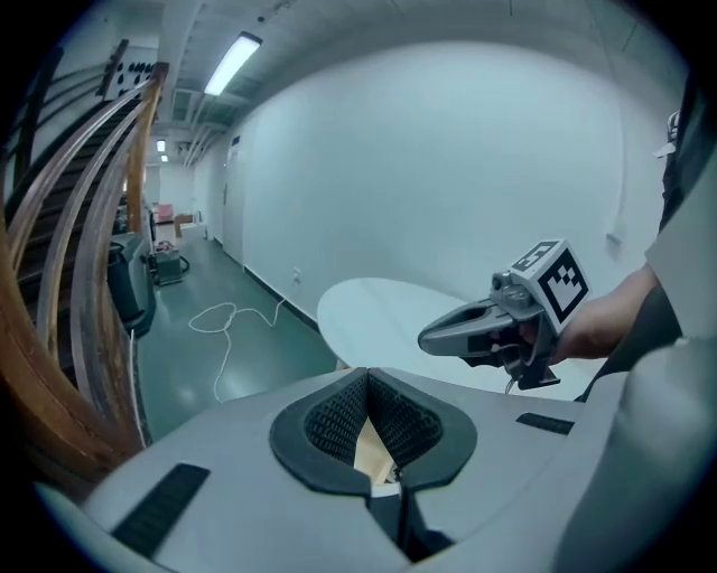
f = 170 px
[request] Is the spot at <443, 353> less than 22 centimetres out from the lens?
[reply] Yes
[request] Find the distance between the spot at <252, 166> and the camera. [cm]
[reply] 148.6 centimetres
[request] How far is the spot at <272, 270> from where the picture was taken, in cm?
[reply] 158.9 centimetres
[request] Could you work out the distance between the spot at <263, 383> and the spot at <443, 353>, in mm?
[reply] 1103 millimetres
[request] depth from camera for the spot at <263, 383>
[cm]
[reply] 86.0 centimetres
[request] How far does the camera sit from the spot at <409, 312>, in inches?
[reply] 20.4 inches
